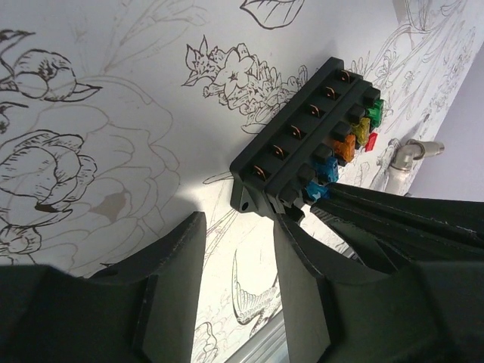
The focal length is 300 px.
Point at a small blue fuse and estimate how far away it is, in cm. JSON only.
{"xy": [316, 192], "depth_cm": 15.2}
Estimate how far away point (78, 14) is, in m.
0.077
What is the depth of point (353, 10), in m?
0.170
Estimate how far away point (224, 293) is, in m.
0.216
